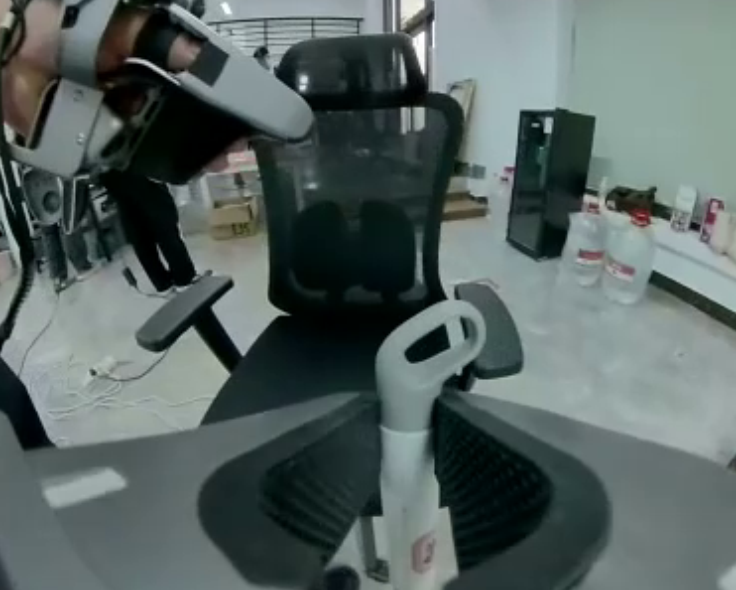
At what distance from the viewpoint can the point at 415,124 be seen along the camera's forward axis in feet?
2.04

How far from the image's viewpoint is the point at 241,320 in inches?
66.50

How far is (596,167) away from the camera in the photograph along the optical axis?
1.90 m

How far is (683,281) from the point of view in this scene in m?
1.30

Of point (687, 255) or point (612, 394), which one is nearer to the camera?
point (612, 394)

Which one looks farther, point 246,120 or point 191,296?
point 191,296

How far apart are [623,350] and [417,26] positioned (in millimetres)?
6248

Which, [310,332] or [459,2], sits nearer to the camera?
[310,332]

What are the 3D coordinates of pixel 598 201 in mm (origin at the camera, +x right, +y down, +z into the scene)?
(1781, -681, 1825)

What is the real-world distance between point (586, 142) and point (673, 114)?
67.5 cm

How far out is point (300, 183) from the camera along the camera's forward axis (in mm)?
727

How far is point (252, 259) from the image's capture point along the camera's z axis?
239.5 cm

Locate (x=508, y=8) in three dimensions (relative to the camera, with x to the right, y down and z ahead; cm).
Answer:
(134.2, -286.3, 196.0)

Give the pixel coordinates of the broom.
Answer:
(407, 412)

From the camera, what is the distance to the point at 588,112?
1782mm

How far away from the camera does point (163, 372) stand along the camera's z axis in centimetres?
132.2

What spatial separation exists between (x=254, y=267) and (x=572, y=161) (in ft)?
8.09

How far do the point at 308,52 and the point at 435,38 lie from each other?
443.8 cm
